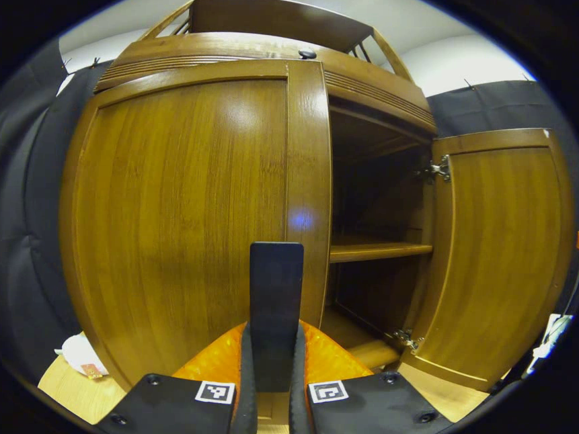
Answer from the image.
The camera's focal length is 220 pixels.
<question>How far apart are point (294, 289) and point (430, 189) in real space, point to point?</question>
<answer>Looks like 34.3 cm.</answer>
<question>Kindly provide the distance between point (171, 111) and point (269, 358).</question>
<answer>Approximately 25.3 cm.</answer>
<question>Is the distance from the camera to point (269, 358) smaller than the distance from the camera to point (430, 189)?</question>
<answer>yes</answer>
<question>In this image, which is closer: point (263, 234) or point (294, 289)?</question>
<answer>Point (294, 289), it seems.</answer>
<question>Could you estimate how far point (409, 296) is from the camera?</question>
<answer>Maybe 35.5 cm.</answer>
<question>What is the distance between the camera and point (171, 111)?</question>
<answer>Looks like 16.6 cm.</answer>
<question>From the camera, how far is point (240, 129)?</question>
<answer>18.4 cm, roughly.</answer>
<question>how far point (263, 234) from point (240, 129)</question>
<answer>Roughly 11.3 cm in a straight line.</answer>
